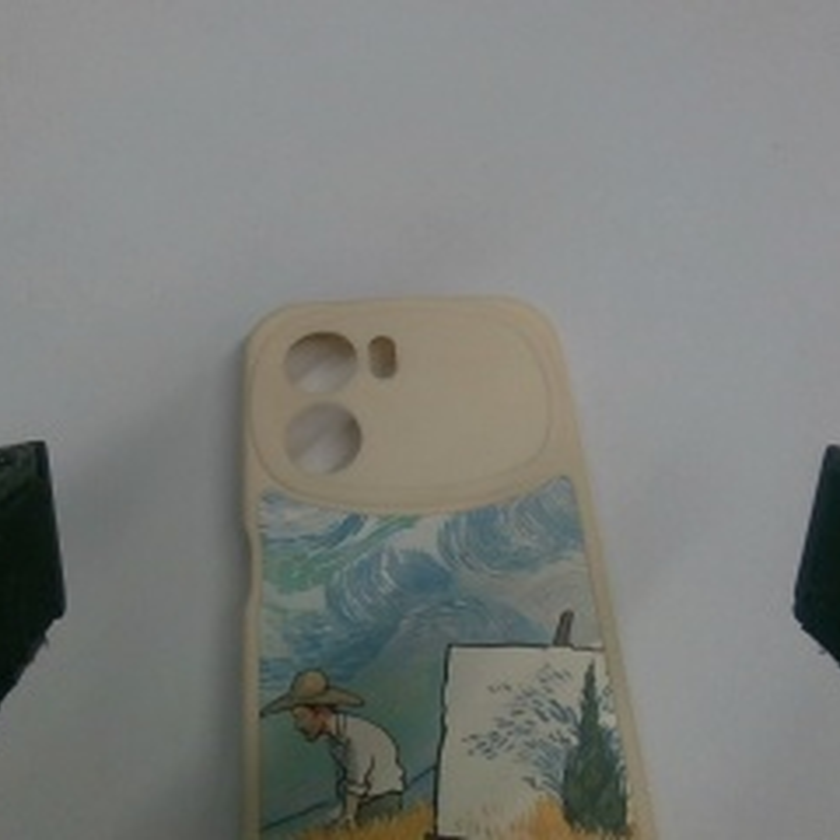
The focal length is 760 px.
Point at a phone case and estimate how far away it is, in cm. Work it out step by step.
Position in the image: (439, 719)
Endpoints: (253, 568), (603, 568)
Apparent span = 603 - 253 = 350 px
Physical span ≈ 8.1 cm
Distance = focal length × physical span / apparent span = 760 × 8.1 / 350 = 17.6 cm
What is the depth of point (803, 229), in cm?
23.1
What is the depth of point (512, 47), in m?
0.263
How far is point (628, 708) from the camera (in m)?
0.164
